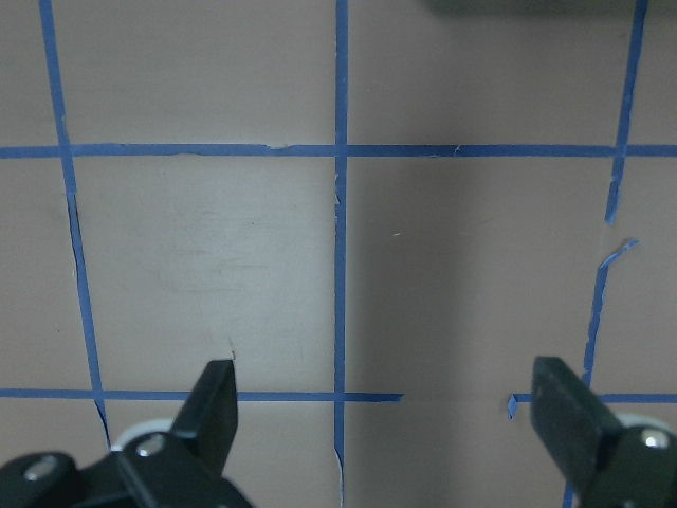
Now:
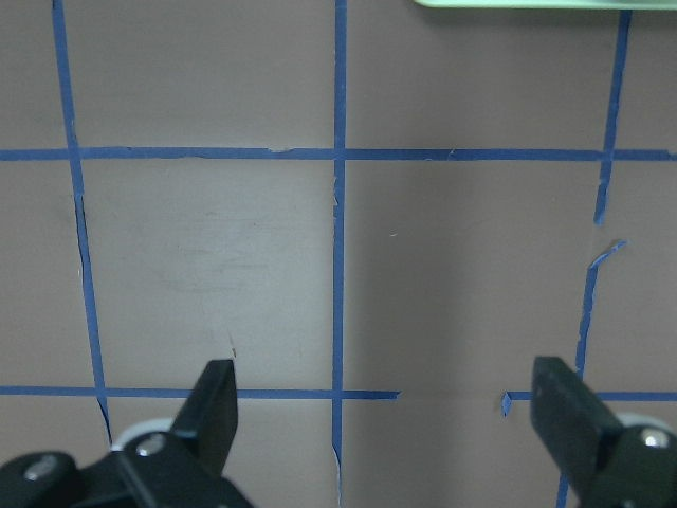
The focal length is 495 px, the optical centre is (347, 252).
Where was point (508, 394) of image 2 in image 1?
[514, 396]
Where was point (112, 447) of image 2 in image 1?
[112, 448]
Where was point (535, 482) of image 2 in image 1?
[541, 484]
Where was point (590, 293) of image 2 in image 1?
[600, 294]
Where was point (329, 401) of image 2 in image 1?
[331, 403]
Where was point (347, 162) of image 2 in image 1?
[349, 159]
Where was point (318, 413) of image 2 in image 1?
[320, 415]
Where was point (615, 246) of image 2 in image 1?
[626, 245]
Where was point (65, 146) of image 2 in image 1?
[56, 143]
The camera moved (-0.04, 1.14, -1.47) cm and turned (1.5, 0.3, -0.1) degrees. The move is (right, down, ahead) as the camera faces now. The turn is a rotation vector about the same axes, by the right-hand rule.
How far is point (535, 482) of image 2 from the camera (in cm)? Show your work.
Same point in image 1: (541, 484)
Lens distortion: small
Without the rotation = (541, 484) rotated by (-1.5, -0.3, 0.1) degrees = (540, 500)
Disparity in y = 500 - 482 = 18 px
Pixels from centre = 500 - 252 = 248 px
Depth = (focal length · move down - pixels from centre · move ahead) / disparity = (495 · 1.14 - 248 · (-1.47)) / 18 = (564.3 - (-364.56)) / 18 = 928.86 / 18 = 51.6 cm
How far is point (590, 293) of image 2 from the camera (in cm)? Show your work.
Same point in image 1: (600, 294)
Lens distortion: small
Without the rotation = (600, 294) rotated by (-1.5, -0.3, 0.1) degrees = (597, 307)
Disparity in y = 307 - 293 = 14 px
Pixels from centre = 307 - 252 = 55 px
Depth = (focal length · move down - pixels from centre · move ahead) / disparity = (495 · 1.14 - 55 · (-1.47)) / 14 = (564.3 - (-80.85)) / 14 = 645.15 / 14 = 46.1 cm
